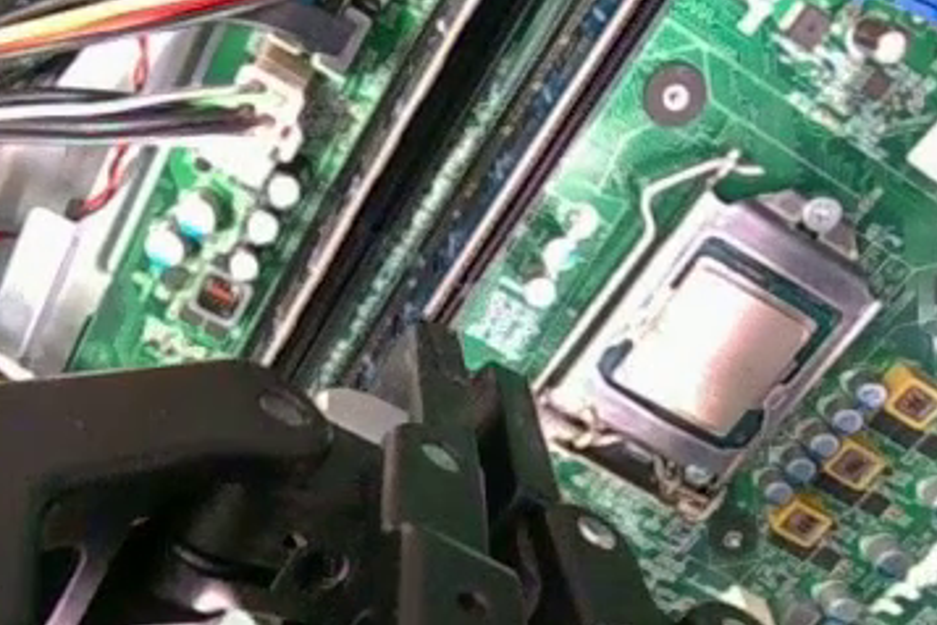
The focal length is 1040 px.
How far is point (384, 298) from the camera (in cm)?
21.7
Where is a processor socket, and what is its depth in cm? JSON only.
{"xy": [723, 321], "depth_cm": 21.5}
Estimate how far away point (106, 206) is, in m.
0.23
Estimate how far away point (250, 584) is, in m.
0.11
